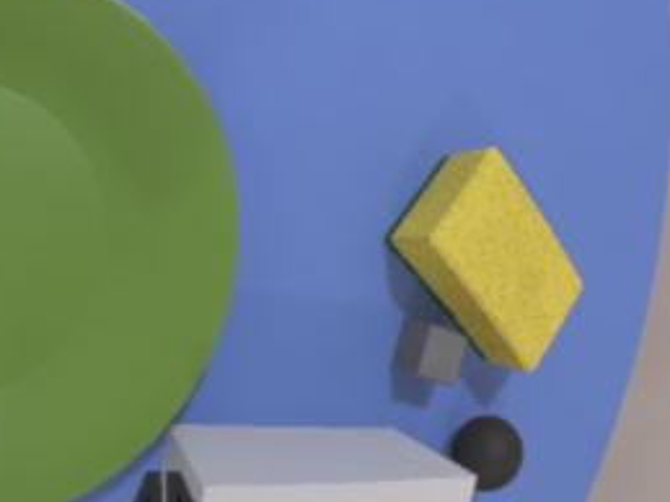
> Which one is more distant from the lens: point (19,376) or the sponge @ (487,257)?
the sponge @ (487,257)
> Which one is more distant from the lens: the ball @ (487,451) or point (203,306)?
the ball @ (487,451)
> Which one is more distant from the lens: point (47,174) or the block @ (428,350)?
the block @ (428,350)
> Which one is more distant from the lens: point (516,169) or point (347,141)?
point (516,169)
